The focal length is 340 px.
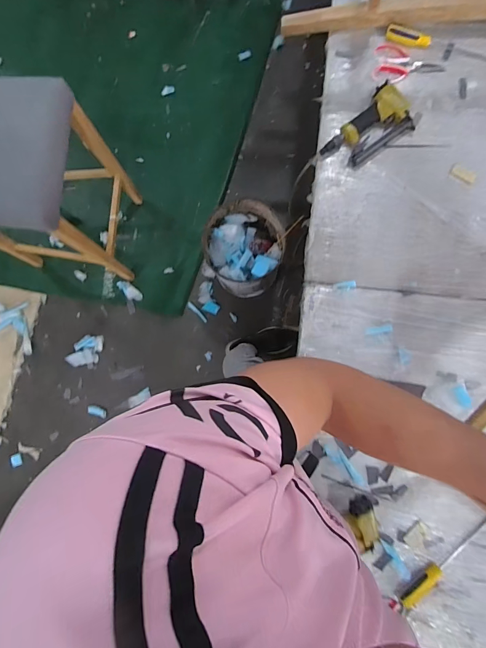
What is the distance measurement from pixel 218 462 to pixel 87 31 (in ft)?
7.293

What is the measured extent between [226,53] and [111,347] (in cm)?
144.2

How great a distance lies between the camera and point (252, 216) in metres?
1.220

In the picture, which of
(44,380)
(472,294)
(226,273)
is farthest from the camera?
(44,380)

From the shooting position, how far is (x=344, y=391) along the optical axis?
13.25 inches

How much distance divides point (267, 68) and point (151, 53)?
0.546m

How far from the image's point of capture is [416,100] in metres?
0.879

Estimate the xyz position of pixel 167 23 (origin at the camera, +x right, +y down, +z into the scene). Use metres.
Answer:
(-0.353, -1.412, 1.613)

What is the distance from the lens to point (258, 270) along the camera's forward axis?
121.9 cm

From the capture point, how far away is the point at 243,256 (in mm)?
1228

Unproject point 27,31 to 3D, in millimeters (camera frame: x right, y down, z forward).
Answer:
(-1055, -1434, 1683)

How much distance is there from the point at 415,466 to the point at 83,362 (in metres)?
1.429

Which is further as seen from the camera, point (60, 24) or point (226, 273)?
point (60, 24)

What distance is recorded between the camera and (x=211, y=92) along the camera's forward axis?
1571mm

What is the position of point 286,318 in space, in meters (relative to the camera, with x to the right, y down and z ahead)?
(0.176, -0.024, 1.399)

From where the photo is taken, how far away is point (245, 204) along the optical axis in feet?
3.999

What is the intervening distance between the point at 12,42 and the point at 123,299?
1.411 metres

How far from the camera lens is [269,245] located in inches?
48.88

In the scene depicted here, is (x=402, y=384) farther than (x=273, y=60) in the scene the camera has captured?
No

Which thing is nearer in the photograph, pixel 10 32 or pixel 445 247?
pixel 445 247

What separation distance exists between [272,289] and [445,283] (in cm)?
73.1

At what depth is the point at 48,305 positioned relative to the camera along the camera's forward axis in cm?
150.4

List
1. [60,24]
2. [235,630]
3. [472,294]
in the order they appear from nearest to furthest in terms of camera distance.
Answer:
[235,630]
[472,294]
[60,24]
